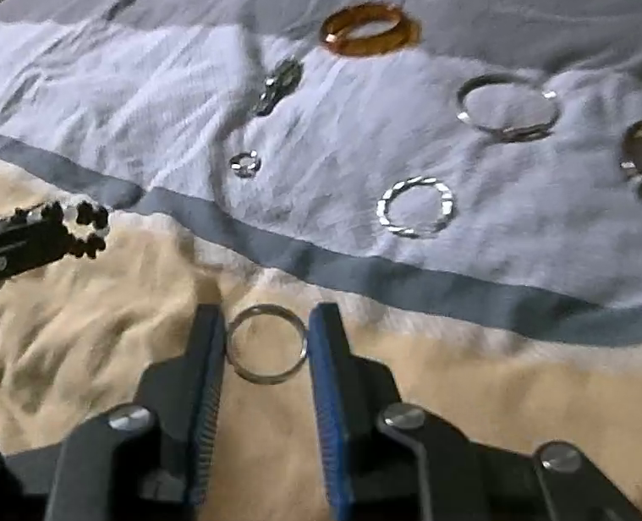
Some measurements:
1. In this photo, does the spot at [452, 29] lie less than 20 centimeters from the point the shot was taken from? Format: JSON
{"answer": false}
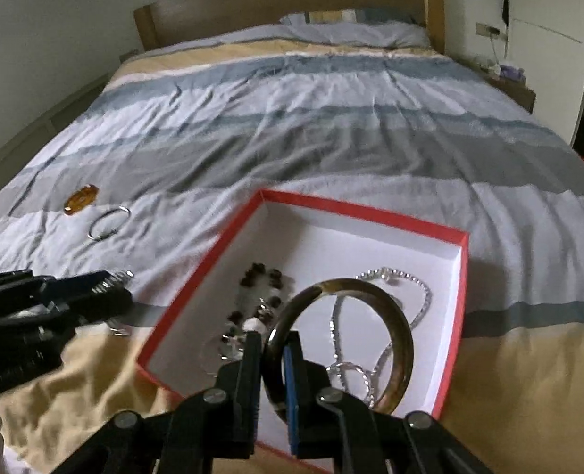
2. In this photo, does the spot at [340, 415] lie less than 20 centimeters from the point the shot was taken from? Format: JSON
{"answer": true}
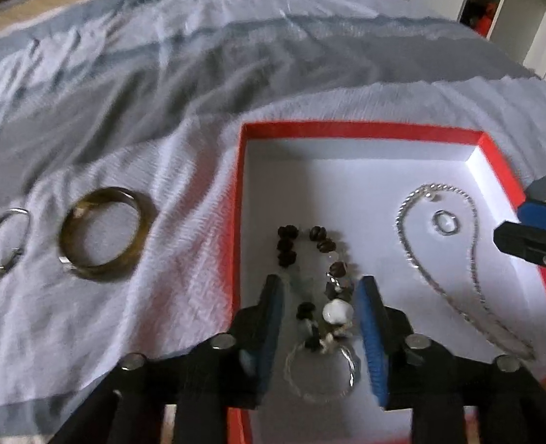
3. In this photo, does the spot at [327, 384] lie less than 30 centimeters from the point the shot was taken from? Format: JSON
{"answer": true}
